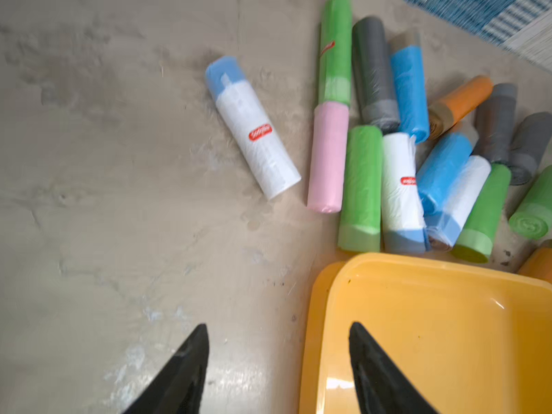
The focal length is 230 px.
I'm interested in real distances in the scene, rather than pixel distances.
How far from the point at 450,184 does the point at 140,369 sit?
419 mm

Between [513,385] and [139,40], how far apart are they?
0.653 m

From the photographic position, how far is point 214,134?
278 mm

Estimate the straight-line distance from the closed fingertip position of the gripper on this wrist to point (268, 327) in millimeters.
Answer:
180

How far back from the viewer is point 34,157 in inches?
8.97

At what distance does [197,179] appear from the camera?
10.43 inches

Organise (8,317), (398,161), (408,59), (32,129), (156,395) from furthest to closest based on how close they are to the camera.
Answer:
(408,59)
(398,161)
(32,129)
(8,317)
(156,395)

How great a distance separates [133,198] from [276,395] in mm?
246

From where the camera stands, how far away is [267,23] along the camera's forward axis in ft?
1.050

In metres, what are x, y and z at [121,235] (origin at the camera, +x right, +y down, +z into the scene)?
(-0.155, 0.026, 0.238)

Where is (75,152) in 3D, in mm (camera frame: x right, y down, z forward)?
(-203, -52, 237)

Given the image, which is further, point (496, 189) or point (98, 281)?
point (496, 189)

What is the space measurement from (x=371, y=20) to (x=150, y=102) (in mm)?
323

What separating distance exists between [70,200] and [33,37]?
0.169 metres

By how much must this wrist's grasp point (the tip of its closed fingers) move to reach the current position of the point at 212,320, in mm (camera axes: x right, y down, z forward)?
(-68, 63, 150)

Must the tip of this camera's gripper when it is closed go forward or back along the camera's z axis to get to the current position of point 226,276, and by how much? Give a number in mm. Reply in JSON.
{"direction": "forward", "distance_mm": 160}

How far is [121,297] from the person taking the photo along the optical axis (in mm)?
230

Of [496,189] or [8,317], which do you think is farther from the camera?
[496,189]

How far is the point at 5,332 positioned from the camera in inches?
8.11

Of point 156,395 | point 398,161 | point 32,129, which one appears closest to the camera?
point 156,395

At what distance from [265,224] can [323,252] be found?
0.267 ft

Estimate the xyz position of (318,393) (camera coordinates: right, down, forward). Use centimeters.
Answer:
(3.5, 14.3, 19.2)

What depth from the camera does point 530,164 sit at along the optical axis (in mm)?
365

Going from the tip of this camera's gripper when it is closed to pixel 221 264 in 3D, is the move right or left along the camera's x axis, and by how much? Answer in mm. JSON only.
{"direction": "left", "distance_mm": 62}

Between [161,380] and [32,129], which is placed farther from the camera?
[32,129]

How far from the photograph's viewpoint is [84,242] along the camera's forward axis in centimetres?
22.9

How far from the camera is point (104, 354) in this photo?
22.1 cm
